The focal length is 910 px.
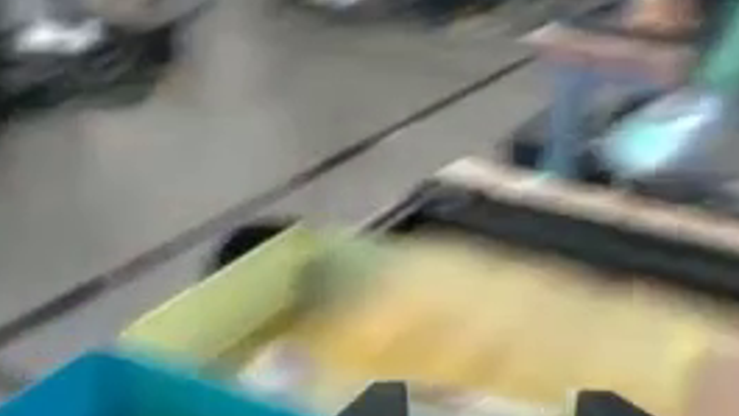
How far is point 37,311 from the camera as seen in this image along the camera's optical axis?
2.417 metres

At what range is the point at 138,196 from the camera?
3250 millimetres

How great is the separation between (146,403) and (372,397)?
35.1 centimetres

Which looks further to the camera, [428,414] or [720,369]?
[720,369]

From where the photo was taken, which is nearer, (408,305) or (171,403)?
(171,403)

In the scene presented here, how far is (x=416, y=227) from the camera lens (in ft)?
2.479

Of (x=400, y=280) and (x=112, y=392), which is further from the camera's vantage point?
(x=400, y=280)

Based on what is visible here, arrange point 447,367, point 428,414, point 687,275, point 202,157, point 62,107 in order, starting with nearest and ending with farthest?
point 428,414 → point 447,367 → point 687,275 → point 202,157 → point 62,107

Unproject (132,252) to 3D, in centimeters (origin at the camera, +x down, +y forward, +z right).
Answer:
(14.1, 280.6, -72.3)

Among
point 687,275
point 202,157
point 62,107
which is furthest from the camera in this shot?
point 62,107

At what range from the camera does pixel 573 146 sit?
5.785ft

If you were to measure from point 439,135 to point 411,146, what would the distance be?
259mm

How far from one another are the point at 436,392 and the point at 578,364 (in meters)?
0.102

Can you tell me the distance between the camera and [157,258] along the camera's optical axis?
2.778 metres

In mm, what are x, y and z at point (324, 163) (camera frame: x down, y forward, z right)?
(-173, 3674, -174)

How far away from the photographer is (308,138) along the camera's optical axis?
12.976 ft

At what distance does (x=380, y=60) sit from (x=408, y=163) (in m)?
1.753

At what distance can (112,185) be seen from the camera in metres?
3.357

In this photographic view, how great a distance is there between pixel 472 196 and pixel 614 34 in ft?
3.602

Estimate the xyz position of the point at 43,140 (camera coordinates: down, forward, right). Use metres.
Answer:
(-0.263, 3.749, -1.314)

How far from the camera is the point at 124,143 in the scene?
377.3cm

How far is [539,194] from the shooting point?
2.755 ft

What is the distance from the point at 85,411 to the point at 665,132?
0.961ft
